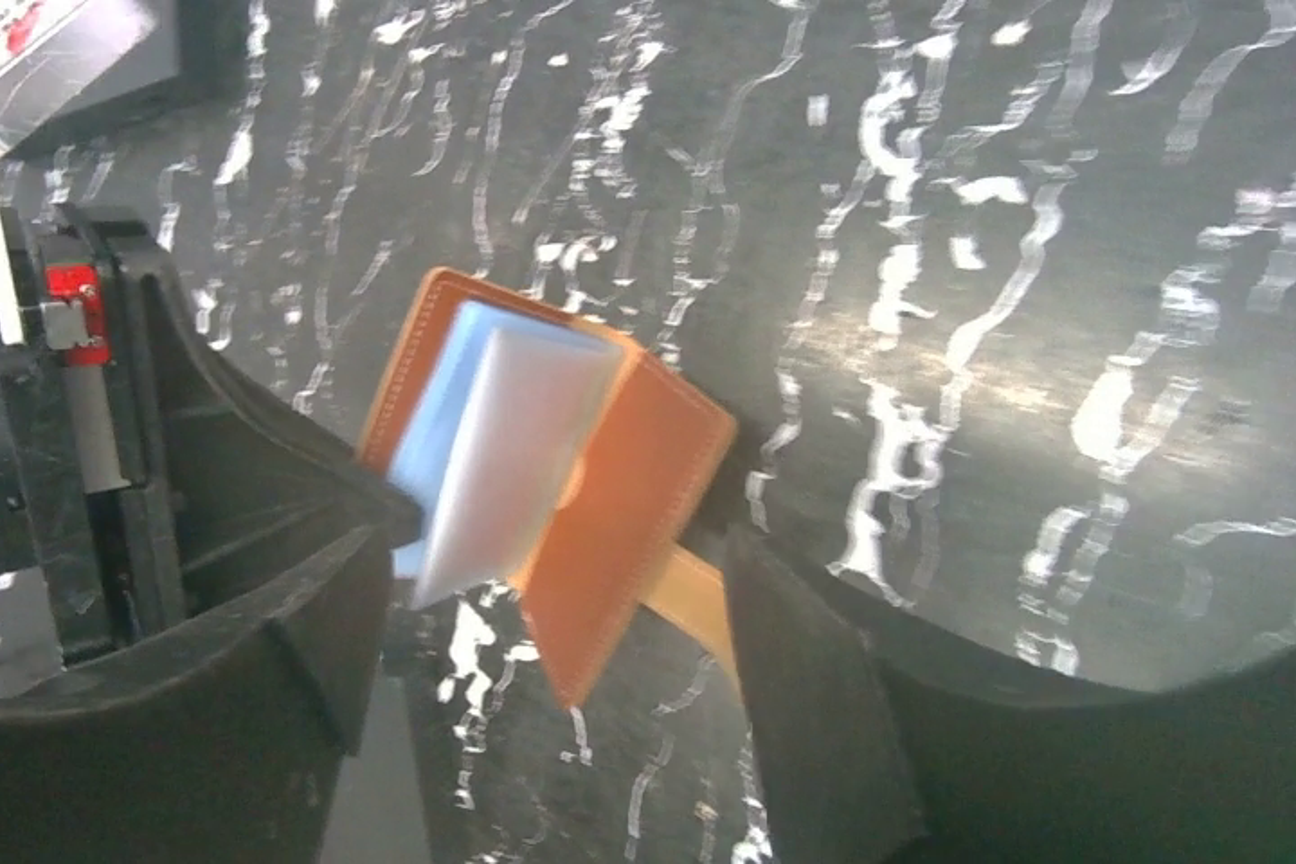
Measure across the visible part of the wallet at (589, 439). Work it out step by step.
Actual span ≈ 10.3 cm
Edges: (523, 619), (628, 337)
Span in the image = √((628 - 523)² + (619 - 337)²) = 301 px
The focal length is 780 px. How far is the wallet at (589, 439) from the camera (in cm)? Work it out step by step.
Distance from the camera = focal length × actual span / span in the image = 780 × 10.3 / 301 = 26.7 cm
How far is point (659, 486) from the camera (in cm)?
22.7
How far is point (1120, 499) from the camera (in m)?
0.232
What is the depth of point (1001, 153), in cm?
24.2
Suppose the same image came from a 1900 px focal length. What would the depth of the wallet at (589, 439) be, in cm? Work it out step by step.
Distance from the camera = focal length × actual span / span in the image = 1900 × 10.3 / 301 = 65.0 cm
